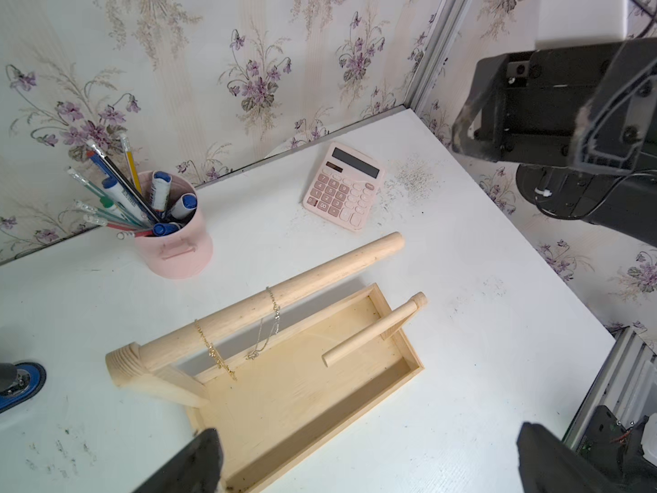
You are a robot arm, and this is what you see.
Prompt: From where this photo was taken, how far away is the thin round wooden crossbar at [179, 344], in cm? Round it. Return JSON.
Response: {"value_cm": 20}

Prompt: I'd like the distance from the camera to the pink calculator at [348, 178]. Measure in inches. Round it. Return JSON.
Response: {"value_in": 23}

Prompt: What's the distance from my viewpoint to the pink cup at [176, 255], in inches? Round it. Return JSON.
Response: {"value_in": 16}

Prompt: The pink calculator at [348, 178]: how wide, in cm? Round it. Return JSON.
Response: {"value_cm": 12}

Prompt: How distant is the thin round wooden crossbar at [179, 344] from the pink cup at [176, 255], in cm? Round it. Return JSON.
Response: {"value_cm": 24}

